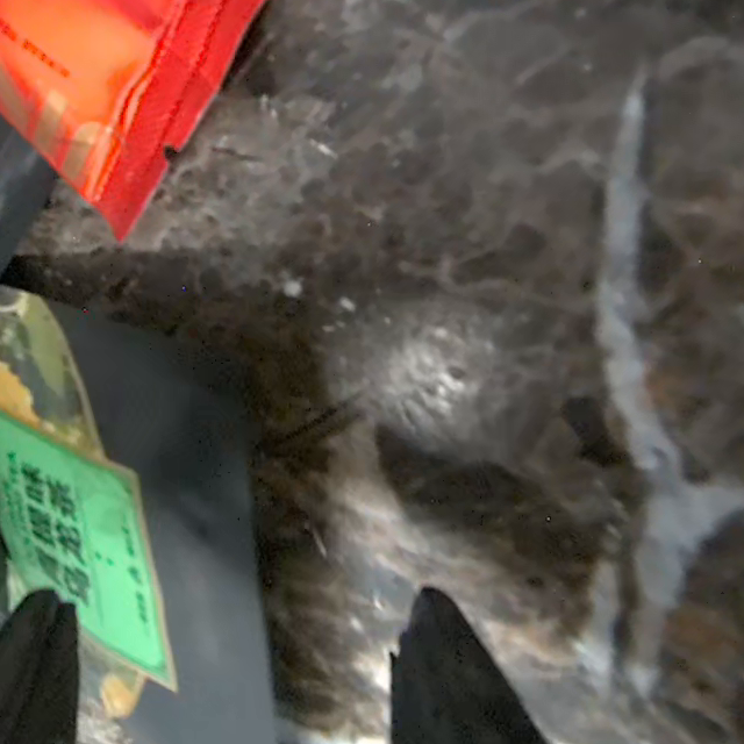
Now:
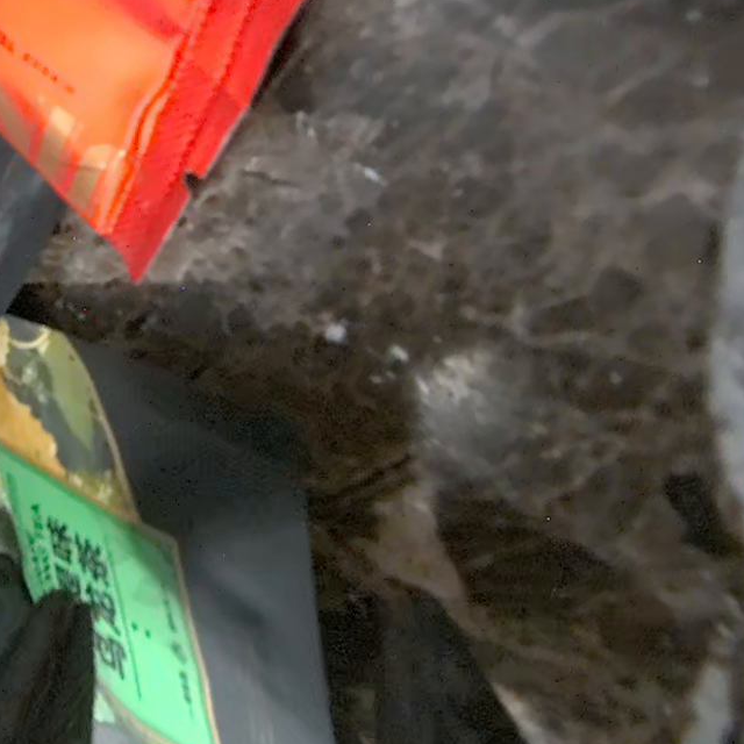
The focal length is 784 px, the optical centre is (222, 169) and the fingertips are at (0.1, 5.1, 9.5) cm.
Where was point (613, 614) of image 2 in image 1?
[524, 523]
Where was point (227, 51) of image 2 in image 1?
[201, 41]
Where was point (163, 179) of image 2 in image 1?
[144, 152]
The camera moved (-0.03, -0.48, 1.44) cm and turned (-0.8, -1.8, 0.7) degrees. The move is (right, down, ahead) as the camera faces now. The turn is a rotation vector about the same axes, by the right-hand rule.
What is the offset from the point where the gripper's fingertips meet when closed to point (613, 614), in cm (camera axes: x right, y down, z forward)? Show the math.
Same point in image 1: (524, 523)
Lens distortion: small
With the camera's turn undone = (524, 523) rotated by (0.8, 1.8, -0.7) degrees = (555, 510)
Shift in y = 510 - 614 = -104 px
Pixels from centre = 510 - 169 = 341 px
Depth = (focal length * move down - pixels from centre * move ahead) / shift = (784 * (-0.48) - 341 * 1.44) / (-104) = (-376.32 - 491.04) / (-104) = -867.36 / (-104) = 8.3 cm
Right of the camera: about 4.2 cm
Down from the camera: about 4.4 cm
Offset = (right, down, depth) - fingertips = (4.2, 4.4, 8.3) - (0.1, 5.1, 9.5) = (4.1, -0.7, -1.2) cm
Between the fingers? maybe
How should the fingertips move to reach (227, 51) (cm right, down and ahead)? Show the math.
Same point in image 1: (201, 41)
Lens distortion: small
With the camera's turn undone = (201, 41) rotated by (0.8, 1.8, -0.7) degrees = (224, 30)
Shift in y = 30 - 51 = -21 px
Pixels from centre = 30 - 169 = -139 px
Depth = (focal length * move down - pixels from centre * move ahead) / shift = (784 * (-0.48) - (-139) * 1.44) / (-21) = (-376.32 - (-200.16)) / (-21) = -176.16 / (-21) = 8.4 cm
Right of the camera = (x - centre x) * depth / focal length = (227 - 222) * 8.4 / 784 = 0.1 cm
Down from the camera = (y - centre y) * depth / focal length = (51 - 169) * 8.4 / 784 = -1.3 cm
Offset = (right, down, depth) - fingertips = (0.1, -1.3, 8.4) - (0.1, 5.1, 9.5) = (0.0, -6.4, -1.1) cm
Between the fingers? no
